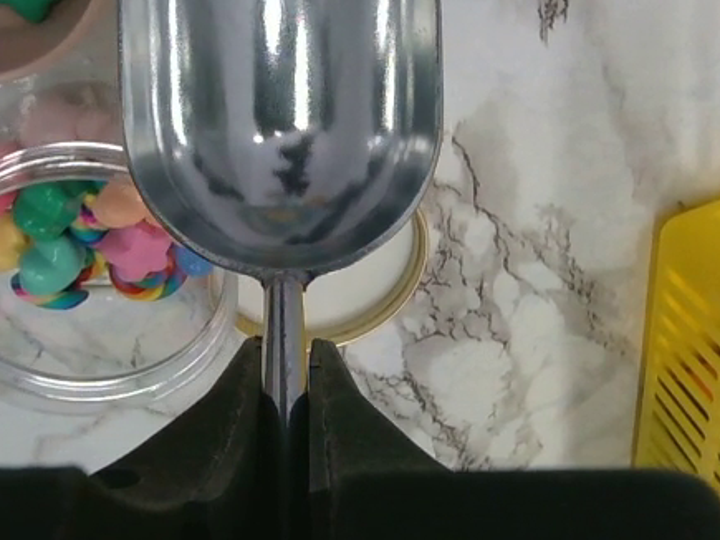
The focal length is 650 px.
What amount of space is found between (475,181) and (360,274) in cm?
6.0

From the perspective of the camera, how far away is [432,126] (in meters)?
0.12

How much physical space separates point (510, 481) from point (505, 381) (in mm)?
318

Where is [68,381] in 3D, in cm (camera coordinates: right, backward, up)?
(-12.1, -26.2, -4.6)

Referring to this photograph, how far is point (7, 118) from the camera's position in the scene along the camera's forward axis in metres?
0.20

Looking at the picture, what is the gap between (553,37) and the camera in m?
0.23

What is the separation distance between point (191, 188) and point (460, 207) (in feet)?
0.57

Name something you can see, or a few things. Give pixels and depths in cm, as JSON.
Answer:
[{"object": "silver scoop", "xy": [278, 47], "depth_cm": 10.6}, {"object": "gold lid", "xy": [394, 303], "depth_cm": 27.5}]

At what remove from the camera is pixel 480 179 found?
261mm

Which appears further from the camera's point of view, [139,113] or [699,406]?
[699,406]

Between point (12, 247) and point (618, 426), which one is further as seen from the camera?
point (618, 426)

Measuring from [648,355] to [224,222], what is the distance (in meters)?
0.29

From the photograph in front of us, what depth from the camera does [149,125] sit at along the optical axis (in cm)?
10.8

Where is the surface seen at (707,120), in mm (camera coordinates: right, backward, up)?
(144, -277, 62)

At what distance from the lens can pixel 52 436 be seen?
27.9 centimetres

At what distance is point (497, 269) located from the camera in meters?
0.29

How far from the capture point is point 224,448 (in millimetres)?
84

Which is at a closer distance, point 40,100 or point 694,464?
point 40,100
